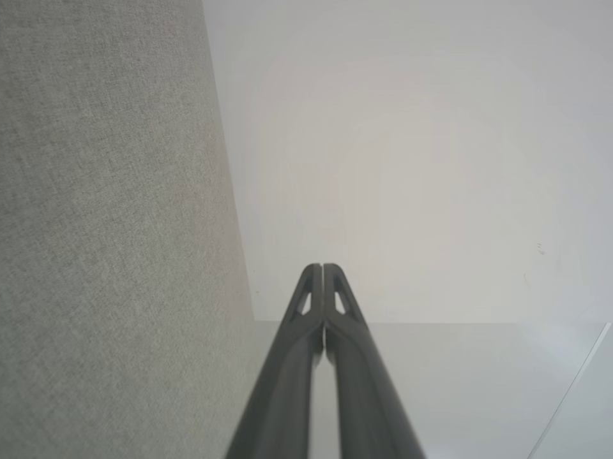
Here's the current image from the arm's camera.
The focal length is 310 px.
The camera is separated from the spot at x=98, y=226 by 18.7 cm.
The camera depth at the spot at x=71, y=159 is 16.7 cm.
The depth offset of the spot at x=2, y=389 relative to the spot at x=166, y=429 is -12.5 cm.
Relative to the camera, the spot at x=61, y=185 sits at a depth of 16.3 cm.
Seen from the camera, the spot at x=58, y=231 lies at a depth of 16.2 cm.
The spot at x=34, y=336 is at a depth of 15.3 cm.
